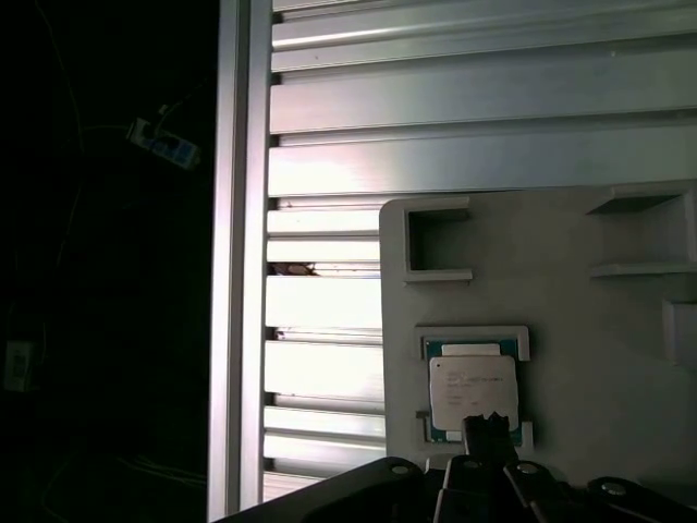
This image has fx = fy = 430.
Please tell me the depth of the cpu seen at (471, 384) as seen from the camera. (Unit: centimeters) 21.0 centimeters.
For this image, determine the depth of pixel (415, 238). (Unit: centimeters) 22.9 centimeters.
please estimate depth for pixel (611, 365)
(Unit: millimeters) 202 millimeters.
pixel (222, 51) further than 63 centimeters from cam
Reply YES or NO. NO.
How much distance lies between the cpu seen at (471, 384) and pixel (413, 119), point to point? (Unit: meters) 0.146 meters.
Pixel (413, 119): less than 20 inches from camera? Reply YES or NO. YES.
